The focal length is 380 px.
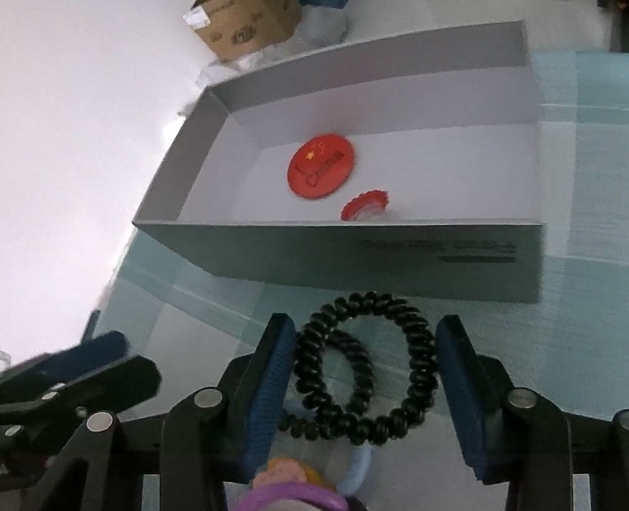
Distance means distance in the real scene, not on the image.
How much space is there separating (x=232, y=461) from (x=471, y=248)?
82 millimetres

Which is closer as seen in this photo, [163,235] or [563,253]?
[563,253]

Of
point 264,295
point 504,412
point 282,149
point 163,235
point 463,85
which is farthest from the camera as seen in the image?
point 282,149

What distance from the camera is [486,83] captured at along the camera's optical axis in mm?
148

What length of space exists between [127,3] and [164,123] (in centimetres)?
38.6

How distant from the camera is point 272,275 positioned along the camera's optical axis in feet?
0.601

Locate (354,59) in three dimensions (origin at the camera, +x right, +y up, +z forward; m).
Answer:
(0.017, 0.093, 0.164)

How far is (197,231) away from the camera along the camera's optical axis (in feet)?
0.512

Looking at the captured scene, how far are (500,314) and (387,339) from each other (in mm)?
48

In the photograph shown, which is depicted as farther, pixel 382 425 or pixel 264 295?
pixel 264 295

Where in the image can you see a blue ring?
(357, 467)

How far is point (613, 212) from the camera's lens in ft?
0.402

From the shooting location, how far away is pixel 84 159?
0.860 m

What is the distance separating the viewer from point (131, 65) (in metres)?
0.888

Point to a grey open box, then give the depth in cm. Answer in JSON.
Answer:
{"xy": [357, 251], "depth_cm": 12.5}

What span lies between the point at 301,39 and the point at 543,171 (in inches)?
38.56

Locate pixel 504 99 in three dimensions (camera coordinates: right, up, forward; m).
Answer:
(0.087, 0.072, 0.151)

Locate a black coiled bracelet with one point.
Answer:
(367,375)

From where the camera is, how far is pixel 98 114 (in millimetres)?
857

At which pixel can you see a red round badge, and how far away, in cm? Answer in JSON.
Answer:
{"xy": [323, 165], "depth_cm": 20.8}

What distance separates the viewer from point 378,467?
0.436 feet
